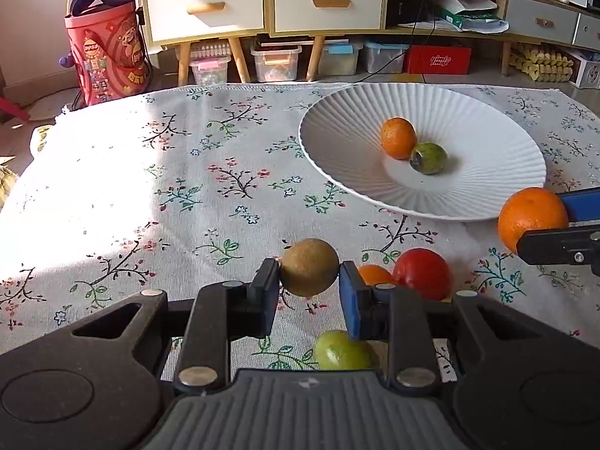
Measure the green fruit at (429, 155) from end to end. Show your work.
True size ≈ 2.7 cm
Edge pixels: (421, 173), (435, 144)
Size in pixels = √((435 - 421)² + (173 - 144)²) = 32 px
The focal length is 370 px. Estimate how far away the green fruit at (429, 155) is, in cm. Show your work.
Distance from the camera = focal length × true size / size in pixels = 370 × 2.7 / 32 = 31.2 cm
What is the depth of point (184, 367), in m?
0.063
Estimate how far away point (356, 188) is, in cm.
24.7
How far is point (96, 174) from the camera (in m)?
0.302
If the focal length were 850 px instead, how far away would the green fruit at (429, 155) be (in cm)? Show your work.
Distance from the camera = focal length × true size / size in pixels = 850 × 2.7 / 32 = 71.7 cm
